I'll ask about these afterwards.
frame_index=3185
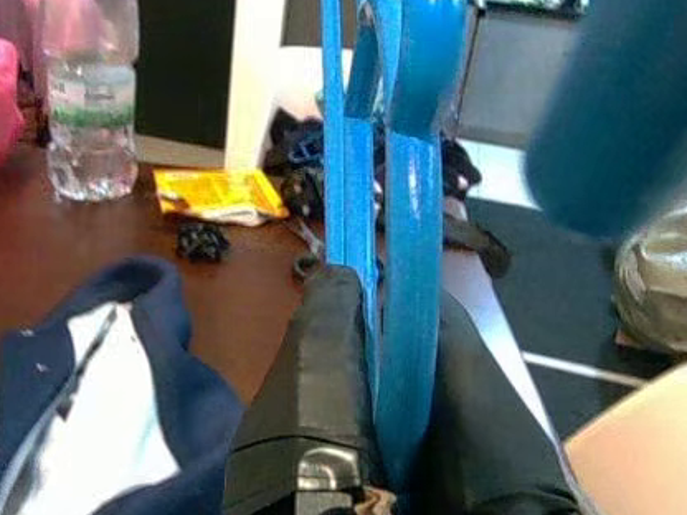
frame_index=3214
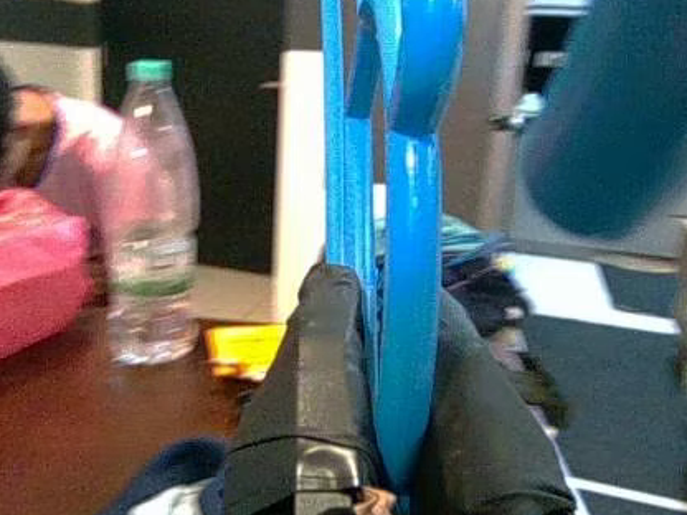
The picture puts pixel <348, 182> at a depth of 12 centimeters.
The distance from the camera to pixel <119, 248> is 59 centimeters.
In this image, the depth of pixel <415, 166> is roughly 7 centimeters.
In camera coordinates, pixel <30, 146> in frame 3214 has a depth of 89 centimeters.
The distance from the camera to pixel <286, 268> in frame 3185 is 52 centimeters.
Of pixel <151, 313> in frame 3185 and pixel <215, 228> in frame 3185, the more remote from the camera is pixel <215, 228> in frame 3185.
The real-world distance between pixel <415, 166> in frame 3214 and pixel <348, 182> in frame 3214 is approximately 6 centimeters.
